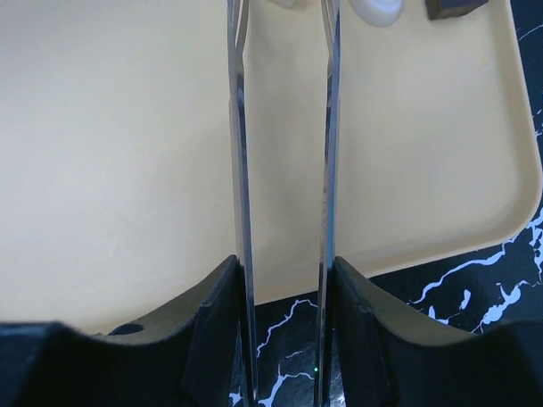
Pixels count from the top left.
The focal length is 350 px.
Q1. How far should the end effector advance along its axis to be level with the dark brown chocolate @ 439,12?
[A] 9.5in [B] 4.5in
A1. B

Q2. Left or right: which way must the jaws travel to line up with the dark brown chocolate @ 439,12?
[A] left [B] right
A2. B

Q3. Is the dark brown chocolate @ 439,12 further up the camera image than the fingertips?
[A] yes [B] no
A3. A

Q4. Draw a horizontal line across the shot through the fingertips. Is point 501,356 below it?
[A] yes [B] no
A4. A

